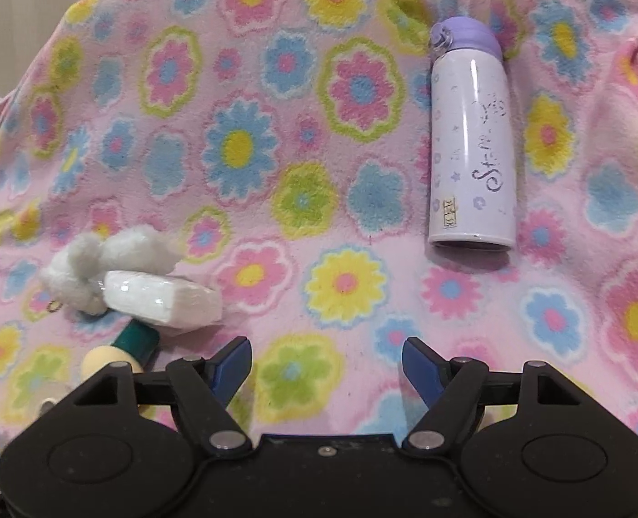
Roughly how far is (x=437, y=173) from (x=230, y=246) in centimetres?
16.4

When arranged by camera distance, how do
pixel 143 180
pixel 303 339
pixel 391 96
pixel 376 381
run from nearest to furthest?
1. pixel 376 381
2. pixel 303 339
3. pixel 391 96
4. pixel 143 180

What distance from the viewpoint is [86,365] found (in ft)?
0.453

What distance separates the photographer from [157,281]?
0.166 metres

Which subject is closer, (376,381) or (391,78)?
(376,381)

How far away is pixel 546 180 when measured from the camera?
20.8 cm

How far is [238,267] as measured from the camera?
0.802 feet

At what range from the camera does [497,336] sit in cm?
17.0

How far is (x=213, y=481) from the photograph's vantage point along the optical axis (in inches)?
1.78

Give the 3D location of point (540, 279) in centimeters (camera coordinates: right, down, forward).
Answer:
(14.7, 1.4, 19.3)

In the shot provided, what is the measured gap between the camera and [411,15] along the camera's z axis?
230 mm

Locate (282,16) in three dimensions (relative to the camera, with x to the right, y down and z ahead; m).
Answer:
(-0.031, -0.194, 0.221)

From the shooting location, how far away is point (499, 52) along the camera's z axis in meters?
0.207

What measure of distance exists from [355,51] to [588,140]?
0.190m

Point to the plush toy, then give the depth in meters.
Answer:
(102,270), 0.183 meters

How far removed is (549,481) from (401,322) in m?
0.155

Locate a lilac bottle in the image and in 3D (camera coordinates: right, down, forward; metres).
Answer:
(472, 142), at (0.102, -0.078, 0.202)

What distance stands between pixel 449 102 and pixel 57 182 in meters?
0.369

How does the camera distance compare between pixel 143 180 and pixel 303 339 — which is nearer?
pixel 303 339
